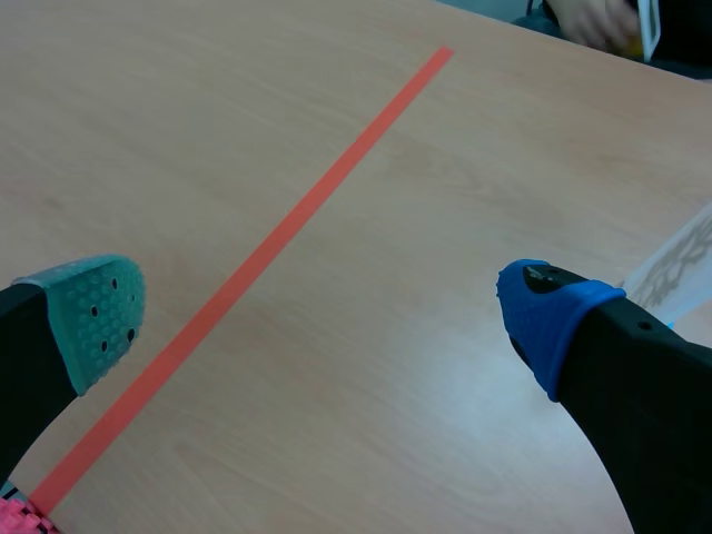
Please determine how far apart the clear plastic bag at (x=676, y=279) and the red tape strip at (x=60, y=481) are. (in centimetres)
42.1 centimeters
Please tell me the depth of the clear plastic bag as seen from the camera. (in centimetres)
26.1 centimeters
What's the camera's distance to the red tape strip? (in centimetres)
29.2 centimeters
